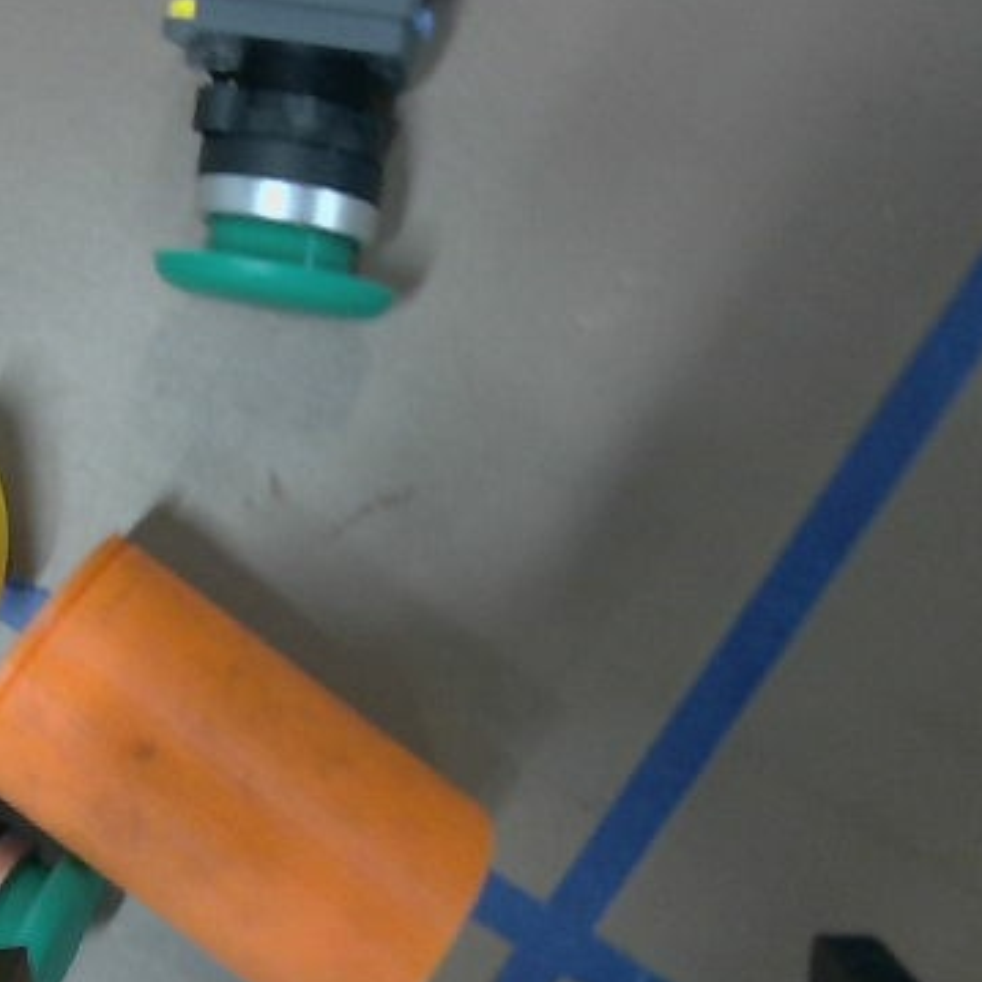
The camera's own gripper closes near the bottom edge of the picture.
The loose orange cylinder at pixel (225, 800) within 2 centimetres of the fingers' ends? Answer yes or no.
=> no
